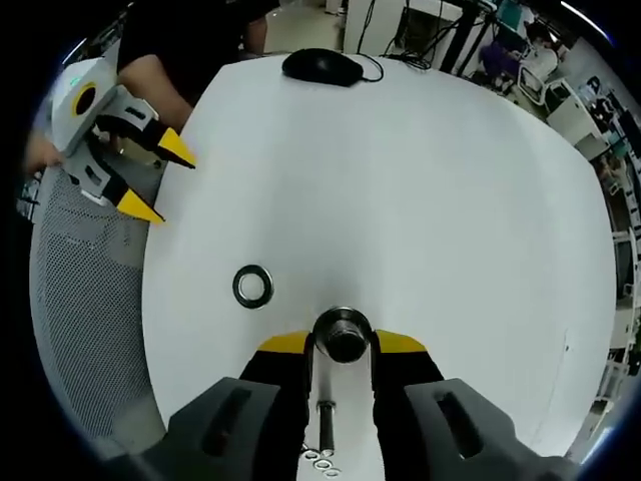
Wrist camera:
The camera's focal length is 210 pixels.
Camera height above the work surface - 17 centimeters
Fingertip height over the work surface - 3 centimeters
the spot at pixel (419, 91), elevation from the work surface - 0 centimeters
